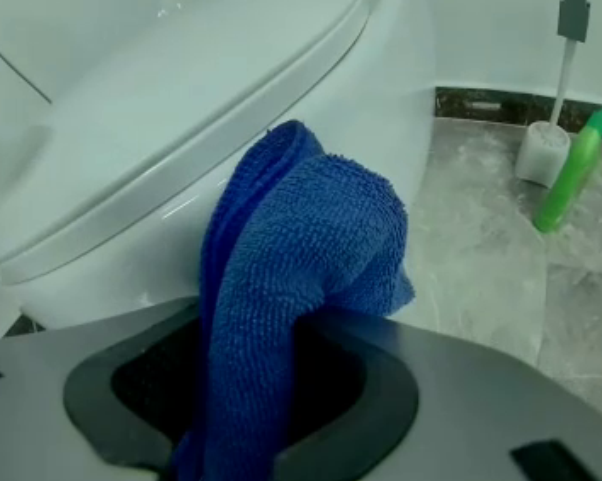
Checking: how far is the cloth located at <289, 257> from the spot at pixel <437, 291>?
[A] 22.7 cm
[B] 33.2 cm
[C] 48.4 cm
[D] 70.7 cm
C
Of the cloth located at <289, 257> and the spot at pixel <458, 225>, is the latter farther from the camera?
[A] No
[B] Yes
B
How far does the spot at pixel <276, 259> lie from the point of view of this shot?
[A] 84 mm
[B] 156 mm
A
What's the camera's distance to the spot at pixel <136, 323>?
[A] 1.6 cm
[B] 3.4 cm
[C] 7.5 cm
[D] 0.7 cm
C
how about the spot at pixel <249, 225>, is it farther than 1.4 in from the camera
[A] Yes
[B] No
A
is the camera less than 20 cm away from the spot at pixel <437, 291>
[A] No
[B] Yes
A
